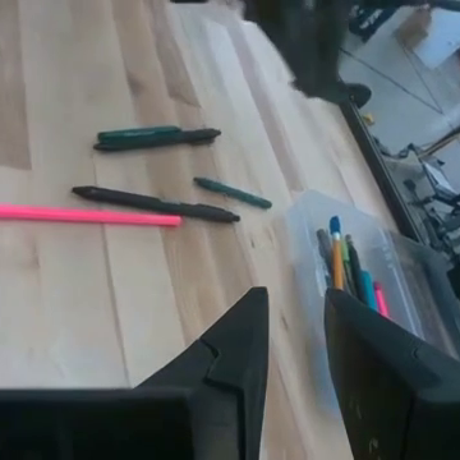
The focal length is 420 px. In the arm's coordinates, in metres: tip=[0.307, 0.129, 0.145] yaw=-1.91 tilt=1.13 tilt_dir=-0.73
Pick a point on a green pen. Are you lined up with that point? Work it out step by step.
Green pen: pixel (155, 134)
Spot straight below the gripper: (72, 414)
Gap right in the image ≈ 0.011 m
Gap up in the image ≈ 0.228 m
Image right, in the arm's axes = (cos(yaw), sin(yaw)) = (cos(-1.91), sin(-1.91)) = (-0.333, -0.943)
Image up, in the arm's axes = (-sin(yaw), cos(yaw)) = (0.943, -0.333)
Move = gap right × image right + gap up × image up = 0.011 × (-0.333, -0.943) + 0.228 × (0.943, -0.333) = (0.211, -0.086) m
New position = tip + move = (0.307, 0.129) + (0.211, -0.086) = (0.518, 0.043) m
Length of the move = √(0.211² + (-0.086)²) = 0.228 m
Lined up (within 0.02 m)? 0.228 ≥ 0.02, so no
